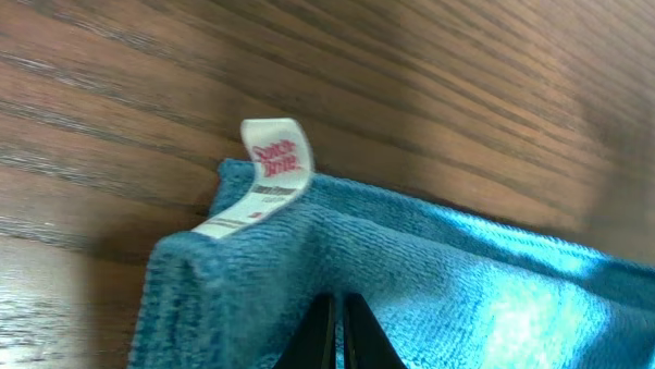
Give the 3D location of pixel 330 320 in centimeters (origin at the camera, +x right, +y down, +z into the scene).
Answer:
(0.1, 3.0, 7.7)

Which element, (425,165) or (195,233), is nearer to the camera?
(195,233)

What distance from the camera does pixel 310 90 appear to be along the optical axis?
0.102 m

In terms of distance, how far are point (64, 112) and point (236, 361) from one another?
6.9 cm

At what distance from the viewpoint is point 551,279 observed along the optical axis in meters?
0.138

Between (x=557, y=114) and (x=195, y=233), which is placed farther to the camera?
(x=557, y=114)

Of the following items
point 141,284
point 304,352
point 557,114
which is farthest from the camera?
point 557,114

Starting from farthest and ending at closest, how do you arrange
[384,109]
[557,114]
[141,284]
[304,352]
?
1. [557,114]
2. [384,109]
3. [141,284]
4. [304,352]

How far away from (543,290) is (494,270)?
0.096 ft

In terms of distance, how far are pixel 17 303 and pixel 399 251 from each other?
3.62 inches

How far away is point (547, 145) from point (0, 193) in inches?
7.12

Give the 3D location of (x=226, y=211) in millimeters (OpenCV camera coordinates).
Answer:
(-25, 7, 89)

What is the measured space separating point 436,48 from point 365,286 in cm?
8.4

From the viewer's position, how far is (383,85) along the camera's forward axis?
4.44 inches

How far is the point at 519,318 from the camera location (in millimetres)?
128

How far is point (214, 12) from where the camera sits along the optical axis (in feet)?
0.296

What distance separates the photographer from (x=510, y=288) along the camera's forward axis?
4.92 inches

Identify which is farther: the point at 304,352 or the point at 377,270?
the point at 377,270

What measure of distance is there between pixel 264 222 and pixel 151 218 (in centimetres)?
2.7

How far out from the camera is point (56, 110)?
0.252 ft

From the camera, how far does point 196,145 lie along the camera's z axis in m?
0.089

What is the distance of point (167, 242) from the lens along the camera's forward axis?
82 mm

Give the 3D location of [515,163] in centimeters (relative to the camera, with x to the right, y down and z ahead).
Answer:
(7.6, -0.8, 14.1)
